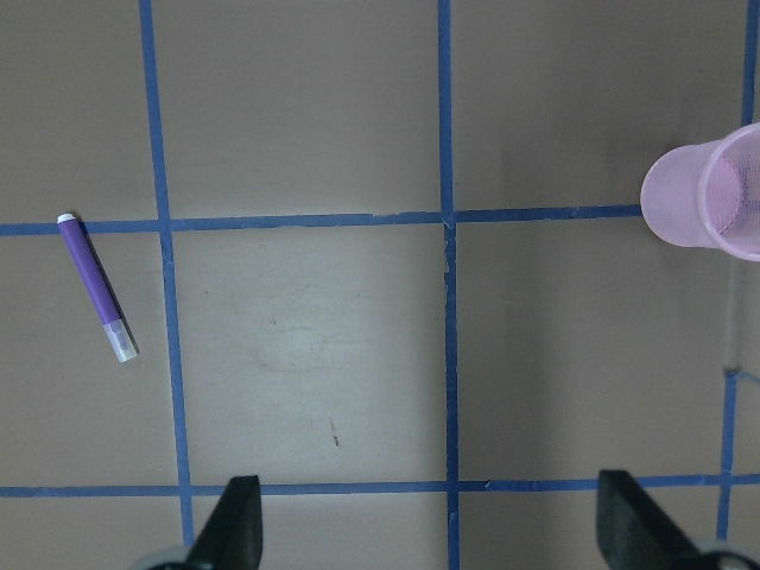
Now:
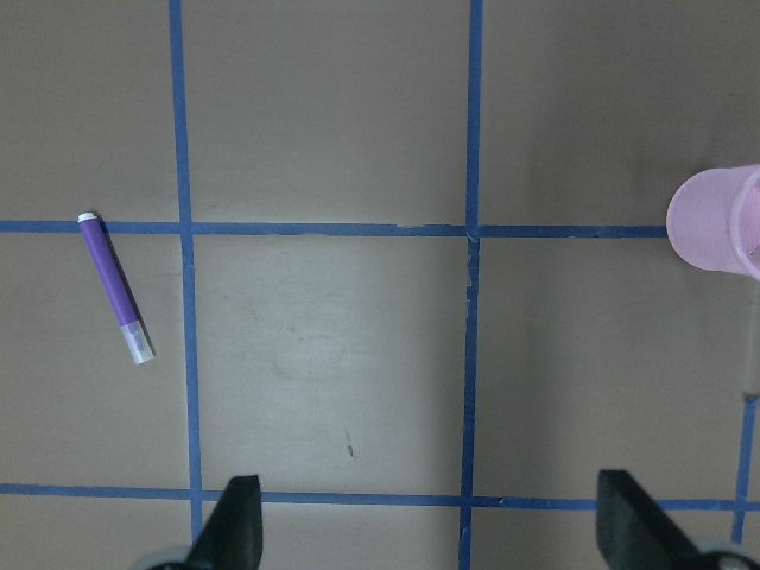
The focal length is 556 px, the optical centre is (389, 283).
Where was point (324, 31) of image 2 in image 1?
[292, 24]
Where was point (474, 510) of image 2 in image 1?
[461, 494]
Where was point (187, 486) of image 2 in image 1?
[175, 482]
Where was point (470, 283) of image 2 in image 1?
[448, 269]
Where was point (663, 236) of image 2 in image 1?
[637, 215]
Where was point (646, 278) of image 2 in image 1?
[622, 257]
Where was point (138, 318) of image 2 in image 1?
[120, 317]
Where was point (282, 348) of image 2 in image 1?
[264, 341]
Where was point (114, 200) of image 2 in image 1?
[92, 200]
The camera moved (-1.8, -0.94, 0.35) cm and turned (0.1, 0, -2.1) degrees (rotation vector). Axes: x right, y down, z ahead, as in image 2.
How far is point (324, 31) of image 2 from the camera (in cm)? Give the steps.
Same point in image 1: (292, 24)
Lens distortion: small
With the camera's turn undone = (292, 24) rotated by (-0.1, 0, 2.1) degrees = (302, 22)
Disparity in x = 302 - 324 = -22 px
Pixels from centre = 302 - 389 = -87 px
Depth = (focal length · move right - pixels from centre · move ahead) / disparity = (556 · (-1.8) - (-87) · 0.35) / (-22) = (-1000.8 - (-30.45)) / (-22) = -970.35 / (-22) = 44.1 cm
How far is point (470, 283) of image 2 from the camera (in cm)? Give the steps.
Same point in image 1: (448, 269)
Lens distortion: small
With the camera's turn undone = (448, 269) rotated by (-0.1, 0, 2.1) degrees = (448, 272)
Disparity in x = 448 - 470 = -22 px
Pixels from centre = 448 - 389 = 59 px
Depth = (focal length · move right - pixels from centre · move ahead) / disparity = (556 · (-1.8) - 59 · 0.35) / (-22) = (-1000.8 - 20.65) / (-22) = -1021.45 / (-22) = 46.4 cm
